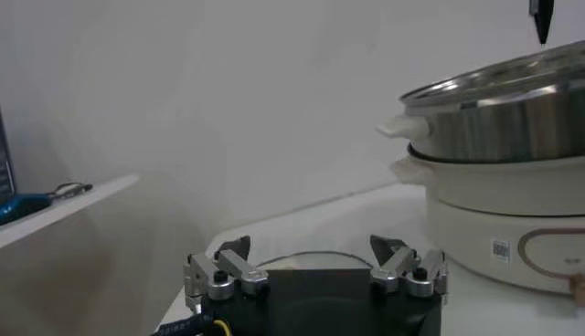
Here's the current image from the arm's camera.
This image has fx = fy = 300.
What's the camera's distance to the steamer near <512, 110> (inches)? 10.1 in.
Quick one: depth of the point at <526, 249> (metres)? 0.286 m.
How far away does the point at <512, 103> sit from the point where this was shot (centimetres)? 25.6 cm.
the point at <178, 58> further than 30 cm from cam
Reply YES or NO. YES.
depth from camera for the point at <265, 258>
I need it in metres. 0.561 m.
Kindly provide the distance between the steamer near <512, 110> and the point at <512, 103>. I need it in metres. 0.005 m.
